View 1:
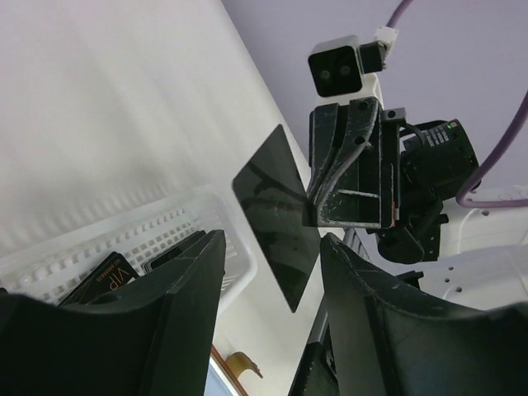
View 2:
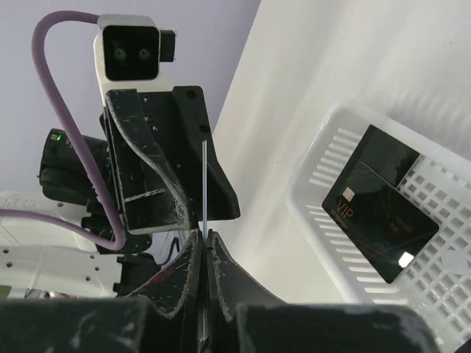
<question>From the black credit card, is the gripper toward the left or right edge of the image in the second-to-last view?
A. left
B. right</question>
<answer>B. right</answer>
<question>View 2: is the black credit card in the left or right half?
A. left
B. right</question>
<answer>B. right</answer>
